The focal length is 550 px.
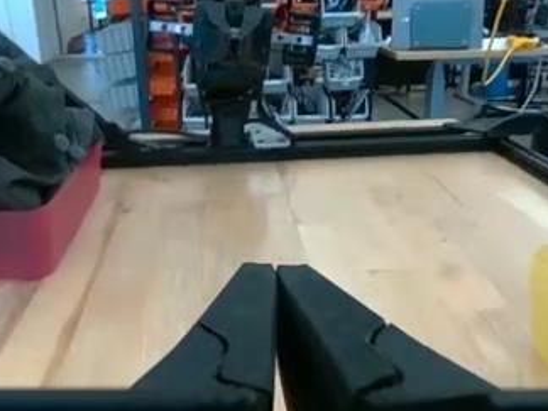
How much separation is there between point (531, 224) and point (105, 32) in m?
2.679

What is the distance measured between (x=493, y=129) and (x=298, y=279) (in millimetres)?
756

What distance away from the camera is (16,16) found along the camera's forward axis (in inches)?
174.50

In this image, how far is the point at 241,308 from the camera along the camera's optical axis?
3.19 inches

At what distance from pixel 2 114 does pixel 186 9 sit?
0.743 ft

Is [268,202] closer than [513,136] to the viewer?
Yes

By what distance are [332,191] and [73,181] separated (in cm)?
29.8

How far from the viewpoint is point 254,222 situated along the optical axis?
0.579m

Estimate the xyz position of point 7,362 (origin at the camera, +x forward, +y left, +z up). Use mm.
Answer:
(362, 183, -108)

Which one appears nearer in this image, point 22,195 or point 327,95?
point 22,195

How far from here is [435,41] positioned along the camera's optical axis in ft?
7.770

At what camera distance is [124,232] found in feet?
1.812

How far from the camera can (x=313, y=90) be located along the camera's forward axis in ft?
8.055

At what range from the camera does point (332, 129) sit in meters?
0.865

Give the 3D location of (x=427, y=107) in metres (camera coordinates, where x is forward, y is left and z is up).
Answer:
(2.812, -0.755, 0.493)

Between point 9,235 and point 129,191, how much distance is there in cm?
22.8

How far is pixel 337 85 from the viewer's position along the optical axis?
241.2 centimetres

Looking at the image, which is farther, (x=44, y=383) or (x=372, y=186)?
(x=372, y=186)

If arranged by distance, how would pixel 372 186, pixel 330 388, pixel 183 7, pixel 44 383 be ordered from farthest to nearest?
1. pixel 372 186
2. pixel 183 7
3. pixel 44 383
4. pixel 330 388

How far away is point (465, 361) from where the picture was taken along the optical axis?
375 mm

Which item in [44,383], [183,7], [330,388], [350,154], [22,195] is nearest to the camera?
[330,388]

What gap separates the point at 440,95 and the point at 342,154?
2.142m

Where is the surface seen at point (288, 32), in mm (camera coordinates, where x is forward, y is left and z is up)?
(582, -14, 184)
